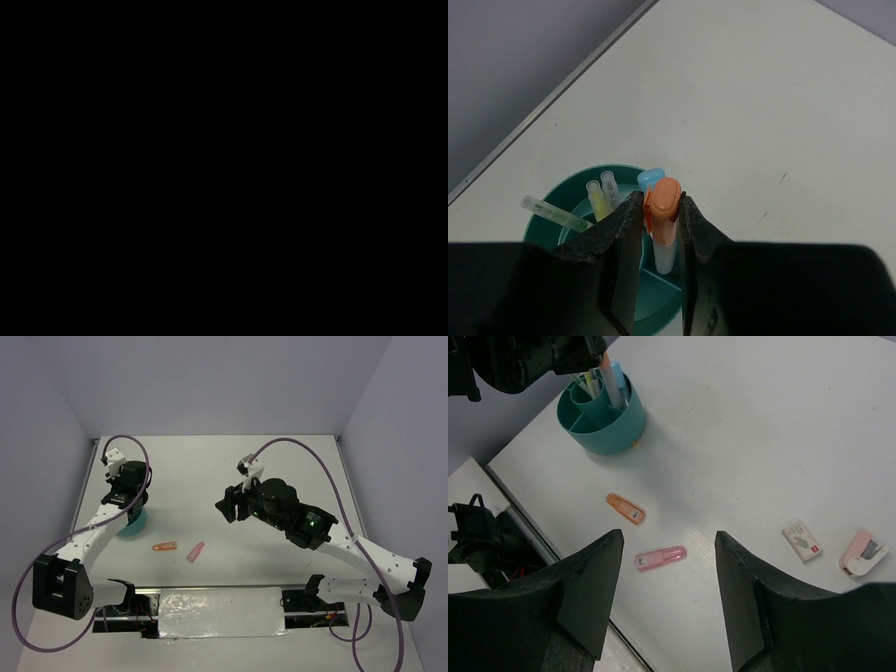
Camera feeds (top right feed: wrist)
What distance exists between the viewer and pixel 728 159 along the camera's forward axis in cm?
34.9

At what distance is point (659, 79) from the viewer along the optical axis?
0.383 meters

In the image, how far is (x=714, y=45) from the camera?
0.399 m

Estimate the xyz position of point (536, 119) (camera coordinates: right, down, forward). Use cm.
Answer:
(-18.3, -6.9, 36.9)

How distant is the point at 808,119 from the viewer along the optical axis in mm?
365

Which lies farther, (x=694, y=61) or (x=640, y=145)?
(x=694, y=61)

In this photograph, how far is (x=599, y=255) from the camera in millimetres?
68

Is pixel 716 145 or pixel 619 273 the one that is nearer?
pixel 619 273

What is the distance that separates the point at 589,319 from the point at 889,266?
1.220 feet

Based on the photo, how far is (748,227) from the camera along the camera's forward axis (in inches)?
12.78

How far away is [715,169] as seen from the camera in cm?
34.5

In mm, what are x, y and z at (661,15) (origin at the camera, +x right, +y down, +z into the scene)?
(-17, -236, 416)

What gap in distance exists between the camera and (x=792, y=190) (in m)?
0.337

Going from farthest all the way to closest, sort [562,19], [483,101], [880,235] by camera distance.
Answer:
1. [562,19]
2. [483,101]
3. [880,235]

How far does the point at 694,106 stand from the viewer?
14.59 inches

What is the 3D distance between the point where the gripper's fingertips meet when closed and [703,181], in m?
0.197

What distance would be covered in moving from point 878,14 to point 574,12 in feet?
1.390

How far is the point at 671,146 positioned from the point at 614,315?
283 millimetres

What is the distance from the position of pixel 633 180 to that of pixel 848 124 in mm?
299

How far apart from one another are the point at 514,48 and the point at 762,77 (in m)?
0.328

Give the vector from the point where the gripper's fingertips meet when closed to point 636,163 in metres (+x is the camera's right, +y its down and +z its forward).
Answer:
(-0.040, -0.026, 0.199)

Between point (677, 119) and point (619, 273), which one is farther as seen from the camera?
point (677, 119)

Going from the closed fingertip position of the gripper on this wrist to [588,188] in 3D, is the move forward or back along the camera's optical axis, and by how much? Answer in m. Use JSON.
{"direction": "forward", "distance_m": 0.025}

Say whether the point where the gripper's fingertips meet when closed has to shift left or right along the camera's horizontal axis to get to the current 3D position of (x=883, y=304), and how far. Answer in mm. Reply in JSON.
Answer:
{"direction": "right", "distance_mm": 29}

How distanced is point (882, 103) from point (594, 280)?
17.76 inches

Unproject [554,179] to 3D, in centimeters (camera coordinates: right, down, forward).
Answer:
(-14.7, 1.0, 34.2)

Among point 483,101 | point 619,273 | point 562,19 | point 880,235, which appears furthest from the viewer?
point 562,19
